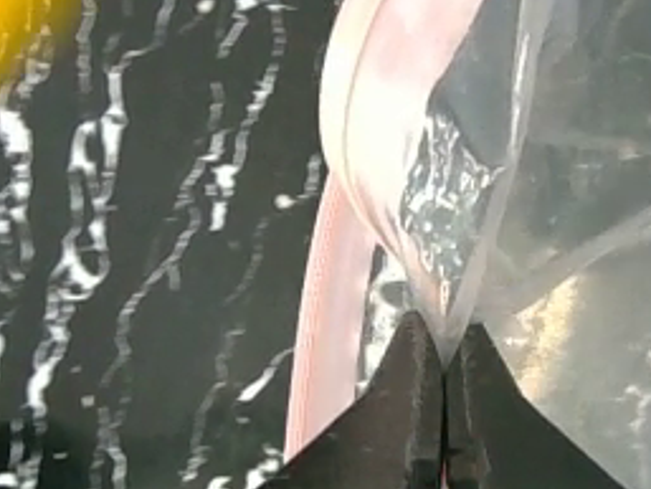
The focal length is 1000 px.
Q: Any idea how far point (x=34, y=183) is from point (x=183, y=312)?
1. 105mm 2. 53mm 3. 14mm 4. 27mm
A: 1.
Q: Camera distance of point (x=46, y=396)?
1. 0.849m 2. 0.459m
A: 2.
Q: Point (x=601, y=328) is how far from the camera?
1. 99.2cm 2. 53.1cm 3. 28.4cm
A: 3.
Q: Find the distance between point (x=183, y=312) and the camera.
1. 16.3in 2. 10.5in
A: 1.
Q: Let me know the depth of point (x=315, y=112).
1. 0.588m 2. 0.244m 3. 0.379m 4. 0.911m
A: 3.
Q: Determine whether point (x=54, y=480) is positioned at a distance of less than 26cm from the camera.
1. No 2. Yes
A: 1.
